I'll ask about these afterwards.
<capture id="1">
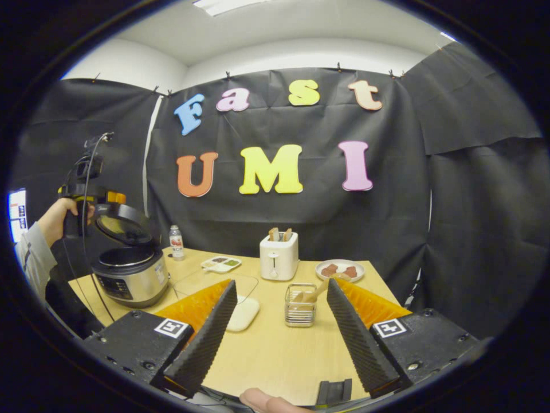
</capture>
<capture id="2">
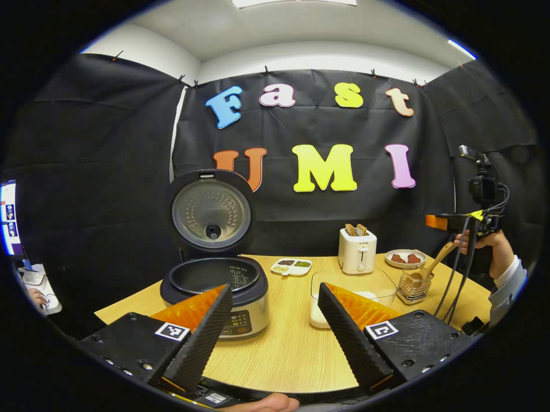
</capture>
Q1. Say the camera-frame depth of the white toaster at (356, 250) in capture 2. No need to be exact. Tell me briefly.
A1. Estimated at 56 cm.

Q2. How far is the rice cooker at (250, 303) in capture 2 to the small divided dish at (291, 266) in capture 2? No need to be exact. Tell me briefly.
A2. Roughly 45 cm in a straight line.

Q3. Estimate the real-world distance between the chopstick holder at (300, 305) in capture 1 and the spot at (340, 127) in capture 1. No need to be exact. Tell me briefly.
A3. The distance is about 100 cm.

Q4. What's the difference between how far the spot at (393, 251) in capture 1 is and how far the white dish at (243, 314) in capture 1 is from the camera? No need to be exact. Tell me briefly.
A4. The spot at (393, 251) in capture 1 is 44 cm farther back.

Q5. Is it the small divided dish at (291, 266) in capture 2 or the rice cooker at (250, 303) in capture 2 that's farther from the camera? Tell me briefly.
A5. Probably the small divided dish.

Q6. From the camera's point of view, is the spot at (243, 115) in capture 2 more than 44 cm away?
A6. Yes

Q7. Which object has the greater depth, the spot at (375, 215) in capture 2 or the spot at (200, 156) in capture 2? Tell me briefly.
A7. My answer is the spot at (200, 156) in capture 2.

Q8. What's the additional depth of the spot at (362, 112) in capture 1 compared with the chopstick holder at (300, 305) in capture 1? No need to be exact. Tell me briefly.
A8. Something like 51 cm.

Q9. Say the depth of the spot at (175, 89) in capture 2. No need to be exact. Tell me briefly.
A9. Approximately 86 cm.

